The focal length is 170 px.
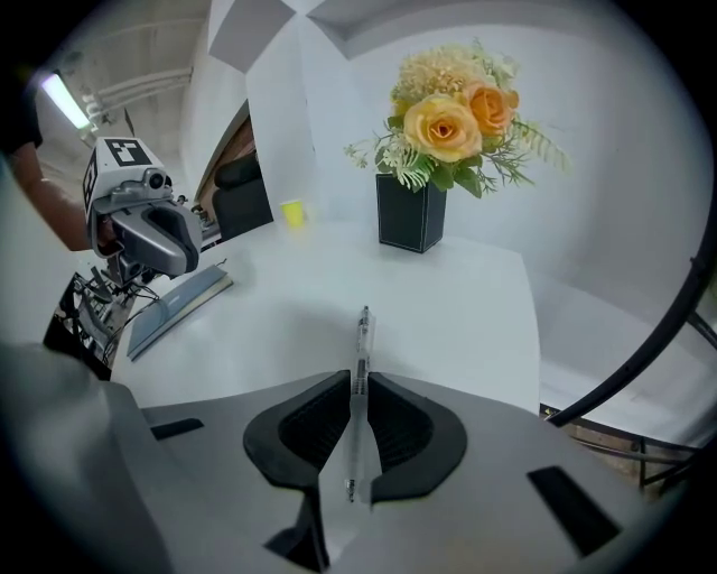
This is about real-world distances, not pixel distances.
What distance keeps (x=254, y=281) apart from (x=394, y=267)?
0.700 ft

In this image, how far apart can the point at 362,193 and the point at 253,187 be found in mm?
711

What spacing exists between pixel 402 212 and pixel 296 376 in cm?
24.9

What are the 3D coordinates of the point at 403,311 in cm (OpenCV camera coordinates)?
(4.3, 2.3, 16.1)

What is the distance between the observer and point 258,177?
766mm

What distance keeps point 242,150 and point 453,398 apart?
1.684 m

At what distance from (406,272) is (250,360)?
199mm

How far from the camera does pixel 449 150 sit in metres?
0.075

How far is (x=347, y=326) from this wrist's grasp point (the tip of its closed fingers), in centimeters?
4.9

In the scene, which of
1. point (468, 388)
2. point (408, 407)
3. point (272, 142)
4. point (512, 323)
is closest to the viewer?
point (408, 407)

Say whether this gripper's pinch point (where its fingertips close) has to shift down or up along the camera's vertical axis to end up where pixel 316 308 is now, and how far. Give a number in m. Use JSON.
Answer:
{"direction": "up", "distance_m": 0.031}

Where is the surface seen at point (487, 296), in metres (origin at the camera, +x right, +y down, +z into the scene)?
(0.144, 0.010, 0.164)

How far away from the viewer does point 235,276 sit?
0.264 m

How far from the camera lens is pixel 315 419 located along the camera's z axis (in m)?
0.067

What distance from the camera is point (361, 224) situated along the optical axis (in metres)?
0.416

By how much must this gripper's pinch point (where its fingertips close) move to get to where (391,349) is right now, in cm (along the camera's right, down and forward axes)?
(3.2, -0.4, 2.2)

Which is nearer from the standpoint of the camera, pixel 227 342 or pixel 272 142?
pixel 227 342

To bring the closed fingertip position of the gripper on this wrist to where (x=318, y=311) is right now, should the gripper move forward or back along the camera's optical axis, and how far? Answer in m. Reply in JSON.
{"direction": "forward", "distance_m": 0.066}

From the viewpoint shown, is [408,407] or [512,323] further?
[512,323]

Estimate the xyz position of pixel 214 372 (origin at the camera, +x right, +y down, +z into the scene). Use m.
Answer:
(-0.132, 0.077, 0.116)

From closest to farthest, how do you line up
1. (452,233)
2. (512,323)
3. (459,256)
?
(512,323) → (459,256) → (452,233)

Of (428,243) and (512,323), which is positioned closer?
(512,323)

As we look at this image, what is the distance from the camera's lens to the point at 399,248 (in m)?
0.279

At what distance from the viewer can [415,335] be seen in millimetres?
137

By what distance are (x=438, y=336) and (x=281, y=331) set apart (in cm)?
14.5

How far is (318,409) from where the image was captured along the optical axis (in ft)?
0.231

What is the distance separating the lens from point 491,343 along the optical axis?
4.65 inches
